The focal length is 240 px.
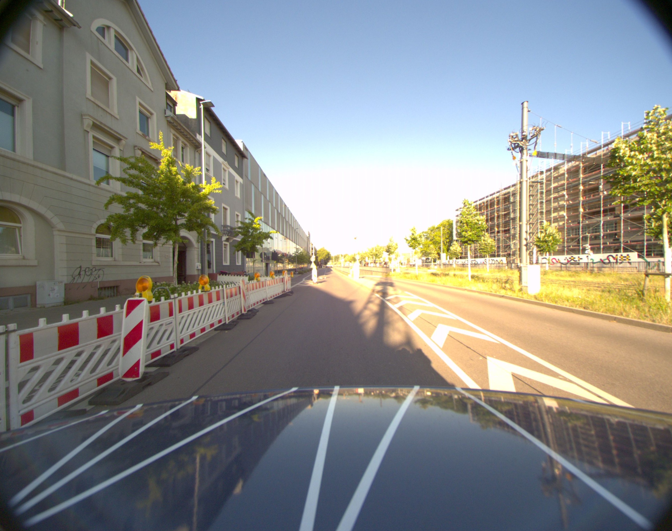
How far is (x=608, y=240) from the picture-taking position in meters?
38.5

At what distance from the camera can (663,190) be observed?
6.68m

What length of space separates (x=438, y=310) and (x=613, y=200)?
6889 millimetres

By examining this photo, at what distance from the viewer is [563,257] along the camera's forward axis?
42652 mm

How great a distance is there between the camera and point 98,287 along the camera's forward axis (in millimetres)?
10573

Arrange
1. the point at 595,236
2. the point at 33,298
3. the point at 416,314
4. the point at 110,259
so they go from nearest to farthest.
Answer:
the point at 416,314, the point at 33,298, the point at 110,259, the point at 595,236

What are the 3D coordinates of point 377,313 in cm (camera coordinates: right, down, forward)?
(135, 155, 803)

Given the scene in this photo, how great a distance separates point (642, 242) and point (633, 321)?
4518 cm

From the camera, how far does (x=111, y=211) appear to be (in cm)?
1126

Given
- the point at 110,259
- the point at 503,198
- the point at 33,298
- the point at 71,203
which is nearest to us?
the point at 33,298

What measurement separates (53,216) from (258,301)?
8.28m

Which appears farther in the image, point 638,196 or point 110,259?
point 110,259

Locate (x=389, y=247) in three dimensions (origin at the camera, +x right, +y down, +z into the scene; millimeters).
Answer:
(8129, -3143, 36731)

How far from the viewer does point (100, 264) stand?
10.7 meters

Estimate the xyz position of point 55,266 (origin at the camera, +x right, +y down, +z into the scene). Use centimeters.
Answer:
(-1075, -4, 901)

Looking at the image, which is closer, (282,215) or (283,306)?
(283,306)

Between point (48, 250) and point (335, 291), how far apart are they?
12.7 meters

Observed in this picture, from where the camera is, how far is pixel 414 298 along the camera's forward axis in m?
11.2

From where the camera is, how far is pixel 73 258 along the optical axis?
9576 mm

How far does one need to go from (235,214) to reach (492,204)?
251ft

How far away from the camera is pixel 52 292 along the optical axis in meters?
8.64

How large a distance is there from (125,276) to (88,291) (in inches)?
76.9

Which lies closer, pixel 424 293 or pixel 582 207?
pixel 424 293
